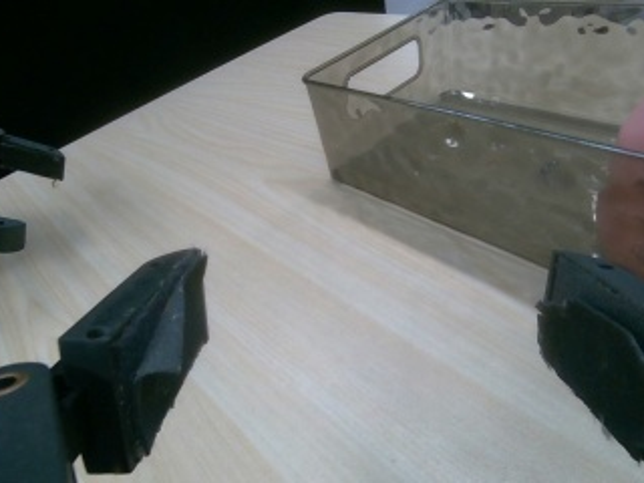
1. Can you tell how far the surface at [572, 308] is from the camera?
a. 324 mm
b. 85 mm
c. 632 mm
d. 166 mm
b
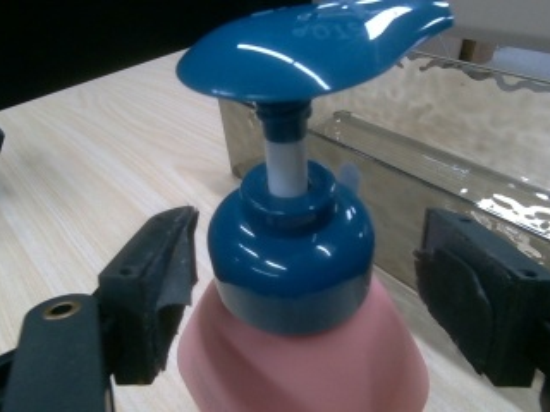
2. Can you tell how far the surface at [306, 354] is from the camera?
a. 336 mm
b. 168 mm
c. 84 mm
c
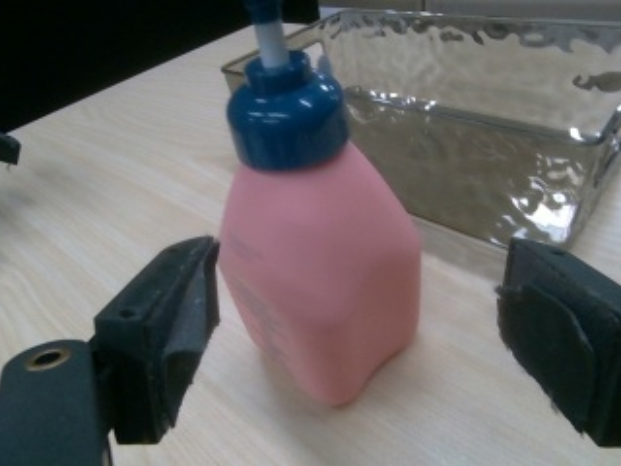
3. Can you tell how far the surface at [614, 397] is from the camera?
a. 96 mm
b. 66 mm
b
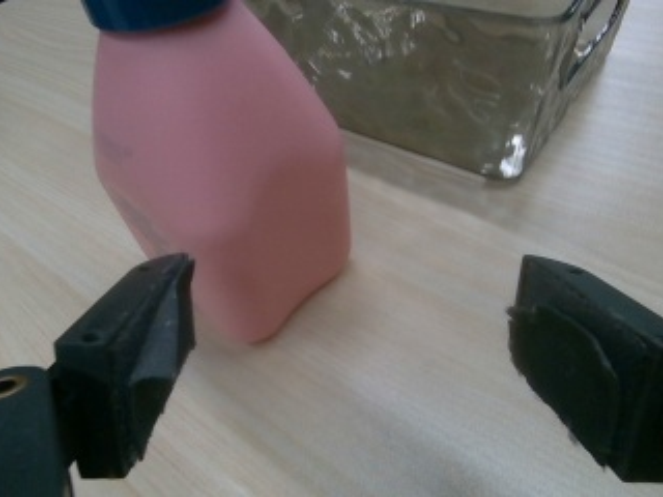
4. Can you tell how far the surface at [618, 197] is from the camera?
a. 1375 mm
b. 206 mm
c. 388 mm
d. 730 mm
b
